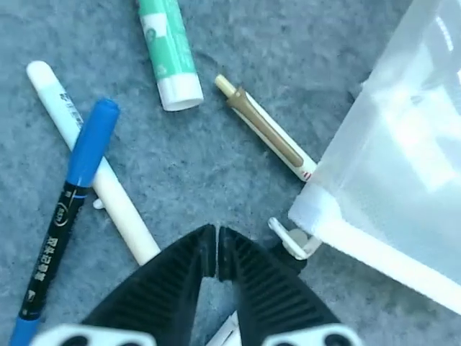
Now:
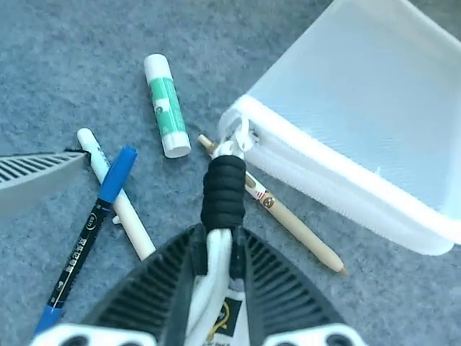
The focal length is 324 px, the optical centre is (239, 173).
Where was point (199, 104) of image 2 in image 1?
[214, 20]
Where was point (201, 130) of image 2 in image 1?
[219, 65]
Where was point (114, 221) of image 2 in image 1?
[96, 206]
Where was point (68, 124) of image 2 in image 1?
[13, 51]
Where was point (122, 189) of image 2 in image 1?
[103, 160]
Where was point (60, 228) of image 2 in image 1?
[24, 209]
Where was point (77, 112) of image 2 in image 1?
[26, 33]
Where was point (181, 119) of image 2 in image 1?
[186, 49]
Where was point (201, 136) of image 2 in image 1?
[219, 78]
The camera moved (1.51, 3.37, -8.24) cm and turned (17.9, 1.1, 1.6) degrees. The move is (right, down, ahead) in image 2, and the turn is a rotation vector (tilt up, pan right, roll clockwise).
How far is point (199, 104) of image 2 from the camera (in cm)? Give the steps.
Match in image 1: (214, 20)
Lens distortion: small
Without the rotation = (214, 20) rotated by (-17.9, -1.1, -1.6) degrees = (208, 132)
Shift in y = 132 - 104 = 28 px
Pixels from centre = 132 - 173 = -41 px
Depth = (focal length * move down - pixels from centre * move ahead) / shift = (324 * 3.37 - (-41) * (-8.24)) / 28 = (1091.88 - 337.84) / 28 = 754.04 / 28 = 26.9 cm
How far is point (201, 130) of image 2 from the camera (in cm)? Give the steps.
Match in image 1: (219, 65)
Lens distortion: small
Without the rotation = (219, 65) rotated by (-17.9, -1.1, -1.6) degrees = (212, 171)
Shift in y = 171 - 130 = 41 px
Pixels from centre = 171 - 173 = -2 px
Depth = (focal length * move down - pixels from centre * move ahead) / shift = (324 * 3.37 - (-2) * (-8.24)) / 41 = (1091.88 - 16.48) / 41 = 1075.4 / 41 = 26.2 cm
